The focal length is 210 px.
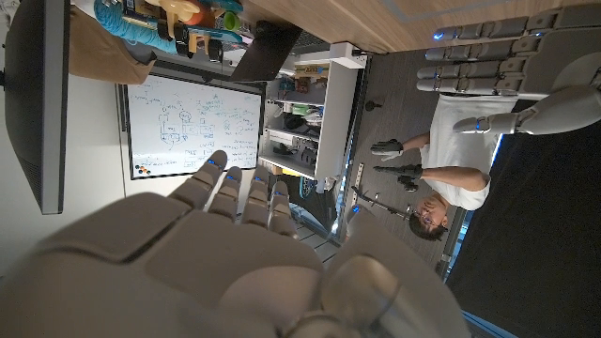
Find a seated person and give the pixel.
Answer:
(441, 189)

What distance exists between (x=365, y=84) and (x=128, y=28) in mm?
1712

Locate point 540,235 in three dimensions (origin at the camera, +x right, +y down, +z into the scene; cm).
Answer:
(146.7, 33.9, 125.2)

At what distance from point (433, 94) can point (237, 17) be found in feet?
4.946

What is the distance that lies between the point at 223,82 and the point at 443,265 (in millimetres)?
2301

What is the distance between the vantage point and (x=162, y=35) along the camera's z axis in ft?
1.544

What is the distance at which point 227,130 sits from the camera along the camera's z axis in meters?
2.022

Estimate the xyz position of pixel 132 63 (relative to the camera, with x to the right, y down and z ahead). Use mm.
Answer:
(-1108, -695, 1411)

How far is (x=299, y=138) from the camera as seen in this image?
215.8 cm

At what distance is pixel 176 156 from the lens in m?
1.813

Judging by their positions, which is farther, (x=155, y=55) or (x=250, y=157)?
(x=250, y=157)

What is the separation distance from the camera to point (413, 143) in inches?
51.45

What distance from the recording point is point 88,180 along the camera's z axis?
161.9cm

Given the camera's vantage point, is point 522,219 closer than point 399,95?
Yes

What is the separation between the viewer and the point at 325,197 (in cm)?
220.7

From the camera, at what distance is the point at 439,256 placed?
63.25 inches

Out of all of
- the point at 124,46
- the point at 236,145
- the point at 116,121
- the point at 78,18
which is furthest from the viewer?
the point at 236,145

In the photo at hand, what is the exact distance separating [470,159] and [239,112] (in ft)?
5.970
